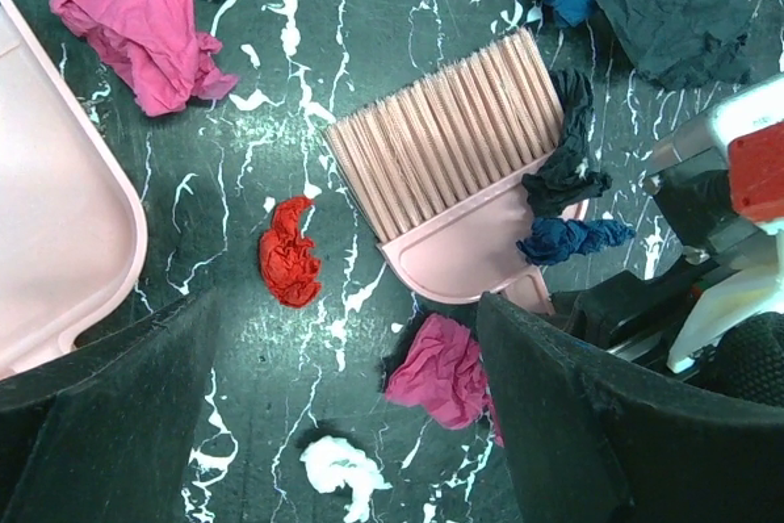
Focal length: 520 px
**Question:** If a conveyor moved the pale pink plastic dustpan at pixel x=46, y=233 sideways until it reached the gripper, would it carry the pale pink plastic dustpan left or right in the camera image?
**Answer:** right

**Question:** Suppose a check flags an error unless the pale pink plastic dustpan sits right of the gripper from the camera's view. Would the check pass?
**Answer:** no

